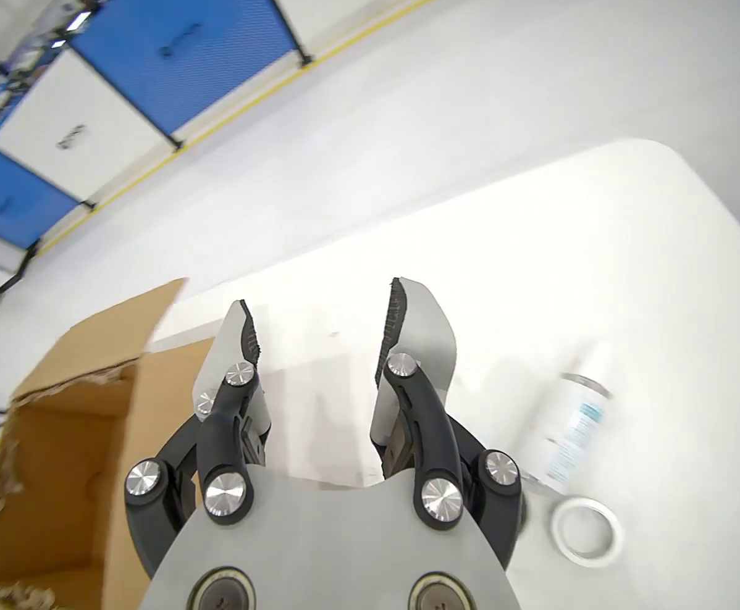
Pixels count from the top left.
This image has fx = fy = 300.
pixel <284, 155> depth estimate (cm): 183.0
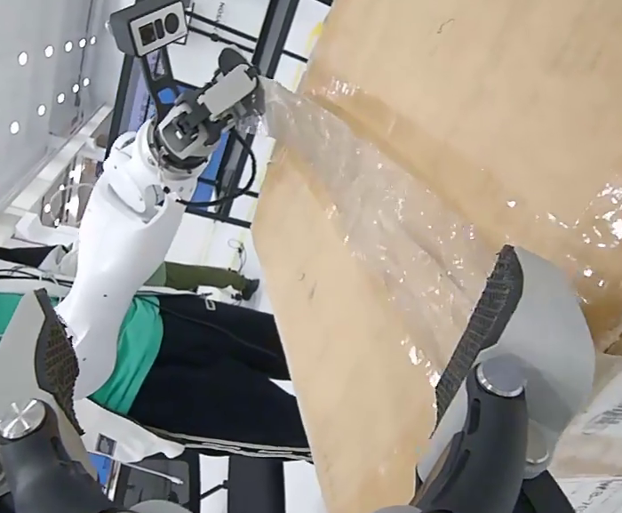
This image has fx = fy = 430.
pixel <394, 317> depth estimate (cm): 16.3
